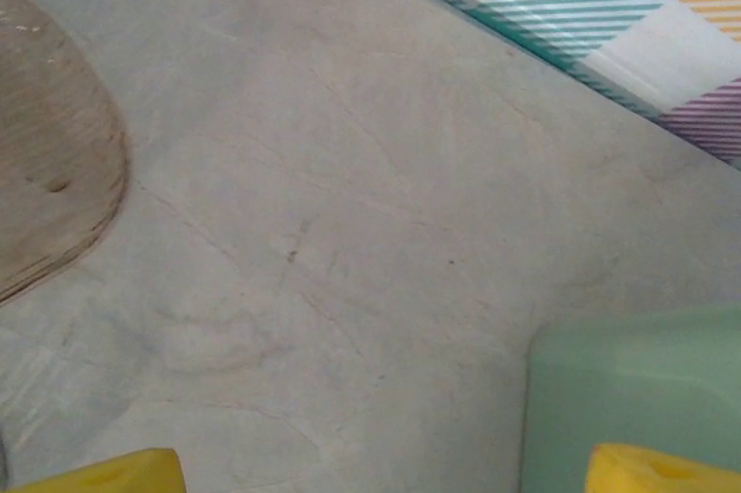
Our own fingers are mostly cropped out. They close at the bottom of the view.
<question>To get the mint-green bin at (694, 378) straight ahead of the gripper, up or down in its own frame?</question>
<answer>Down</answer>
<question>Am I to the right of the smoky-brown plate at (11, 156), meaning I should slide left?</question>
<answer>Yes</answer>
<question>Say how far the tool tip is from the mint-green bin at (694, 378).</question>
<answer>7.5 inches</answer>
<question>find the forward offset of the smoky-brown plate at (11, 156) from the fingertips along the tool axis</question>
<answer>7.1 inches</answer>
